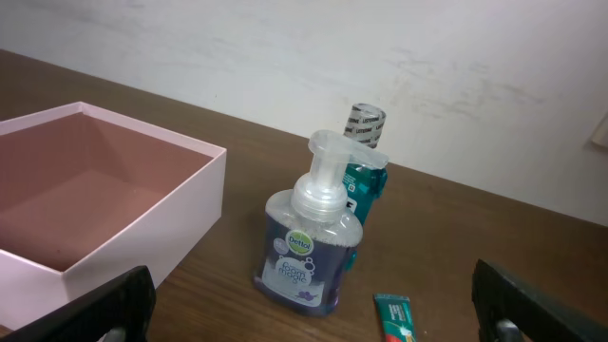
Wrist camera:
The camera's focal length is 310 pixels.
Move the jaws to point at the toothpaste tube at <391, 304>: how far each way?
Right: 8.7 centimeters, down: 17.2 centimeters

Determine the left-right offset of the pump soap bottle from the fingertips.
Right: 0.9 centimeters

